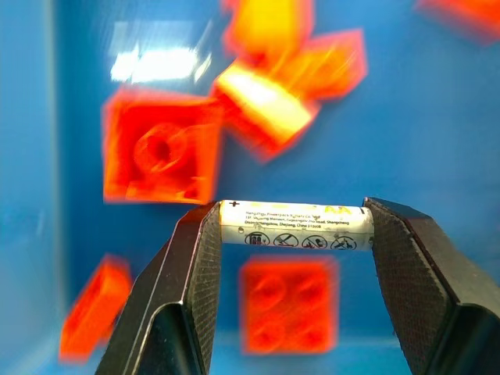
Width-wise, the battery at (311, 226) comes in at 1.4 centimeters.
